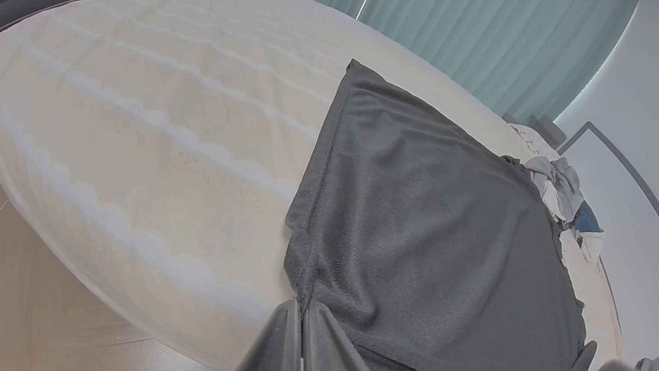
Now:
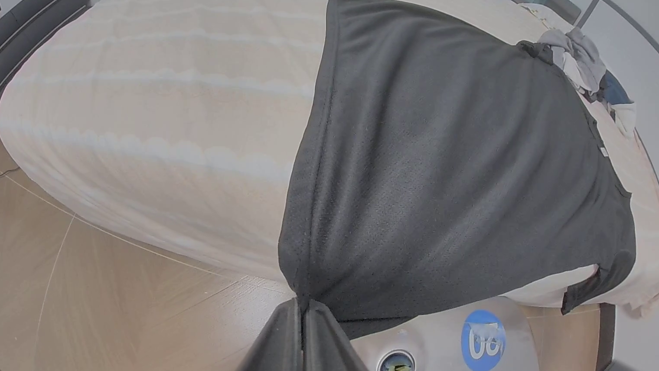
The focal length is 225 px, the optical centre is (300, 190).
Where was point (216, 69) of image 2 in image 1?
[190, 122]
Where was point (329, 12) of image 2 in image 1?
[336, 97]
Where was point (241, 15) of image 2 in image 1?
[245, 67]
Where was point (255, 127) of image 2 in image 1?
[203, 220]
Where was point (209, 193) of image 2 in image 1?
[126, 280]
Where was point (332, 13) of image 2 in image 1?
[339, 98]
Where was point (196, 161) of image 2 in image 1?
[120, 237]
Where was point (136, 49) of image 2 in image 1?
[122, 61]
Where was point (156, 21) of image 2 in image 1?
[159, 38]
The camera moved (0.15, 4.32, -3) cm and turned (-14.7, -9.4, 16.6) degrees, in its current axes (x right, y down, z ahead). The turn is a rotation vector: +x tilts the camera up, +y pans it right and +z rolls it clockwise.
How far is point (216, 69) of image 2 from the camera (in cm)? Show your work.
In image 1: (190, 122)
Lens distortion: too large to triangulate
Estimated depth ≈ 18.6 cm
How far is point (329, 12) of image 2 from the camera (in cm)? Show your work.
In image 1: (336, 97)
Lens distortion: too large to triangulate
Estimated depth ≈ 24.0 cm
